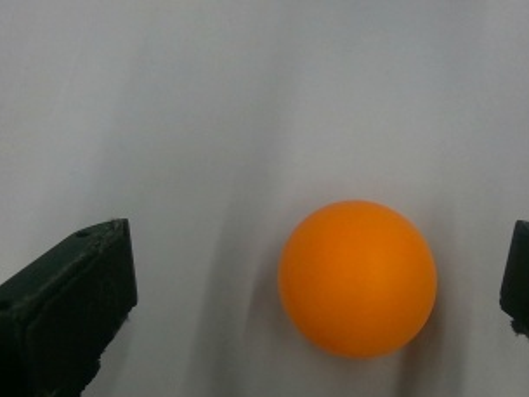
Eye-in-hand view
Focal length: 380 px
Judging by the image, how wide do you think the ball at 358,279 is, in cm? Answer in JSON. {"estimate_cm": 3.8}
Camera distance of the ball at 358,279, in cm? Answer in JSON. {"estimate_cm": 8.4}
